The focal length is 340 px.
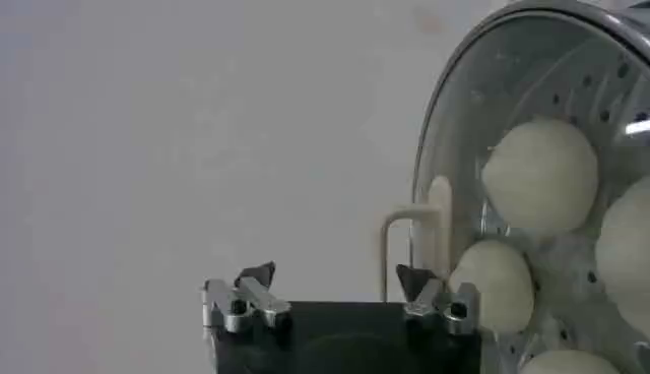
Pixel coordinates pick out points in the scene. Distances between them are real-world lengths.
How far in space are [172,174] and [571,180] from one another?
0.495m

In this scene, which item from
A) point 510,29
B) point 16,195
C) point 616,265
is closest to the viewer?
point 616,265

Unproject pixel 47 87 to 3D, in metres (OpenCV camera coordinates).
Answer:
(-0.426, -0.154, 0.514)

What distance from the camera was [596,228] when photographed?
19.7 centimetres

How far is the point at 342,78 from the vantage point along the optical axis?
514 mm

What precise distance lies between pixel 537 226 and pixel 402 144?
1.011 ft

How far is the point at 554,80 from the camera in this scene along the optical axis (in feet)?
0.742

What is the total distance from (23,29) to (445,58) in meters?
0.650

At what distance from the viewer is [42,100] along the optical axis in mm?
514

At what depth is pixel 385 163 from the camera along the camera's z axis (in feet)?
1.682

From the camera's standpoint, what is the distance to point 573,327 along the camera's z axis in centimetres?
21.6

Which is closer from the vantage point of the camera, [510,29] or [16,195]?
[510,29]

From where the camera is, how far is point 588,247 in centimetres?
20.3

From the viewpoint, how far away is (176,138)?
514 millimetres

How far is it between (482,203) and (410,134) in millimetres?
222

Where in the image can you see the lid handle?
(439, 226)

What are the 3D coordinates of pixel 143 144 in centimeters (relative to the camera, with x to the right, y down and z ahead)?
(-27.6, -6.6, 51.4)

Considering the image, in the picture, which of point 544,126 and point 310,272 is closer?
point 544,126
